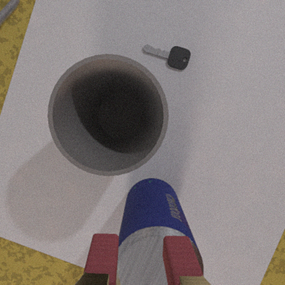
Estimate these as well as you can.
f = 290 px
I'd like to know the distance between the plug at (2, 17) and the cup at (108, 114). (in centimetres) 13.9 cm
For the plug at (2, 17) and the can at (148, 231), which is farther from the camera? the plug
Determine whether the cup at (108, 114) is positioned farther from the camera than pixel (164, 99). yes
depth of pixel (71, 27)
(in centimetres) 28.0 cm
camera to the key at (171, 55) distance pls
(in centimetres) 27.9 cm
